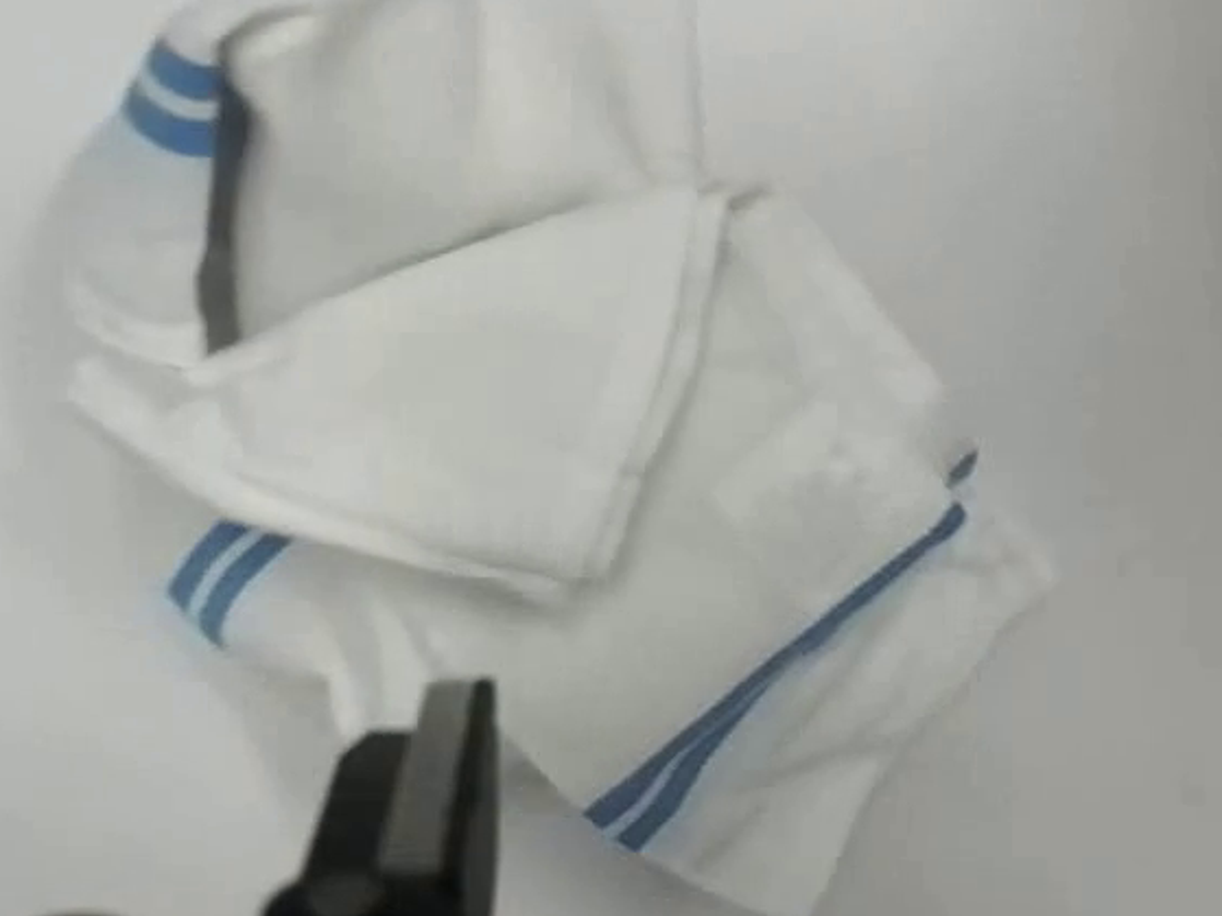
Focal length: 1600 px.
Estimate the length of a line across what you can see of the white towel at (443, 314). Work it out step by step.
True size ≈ 30.8 cm
Edge pixels: (134, 89), (954, 686)
Size in pixels = √((954 − 134)² + (686 − 89)²) = 1014 px
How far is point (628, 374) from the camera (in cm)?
40.8
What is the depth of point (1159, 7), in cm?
46.0
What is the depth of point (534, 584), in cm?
42.5
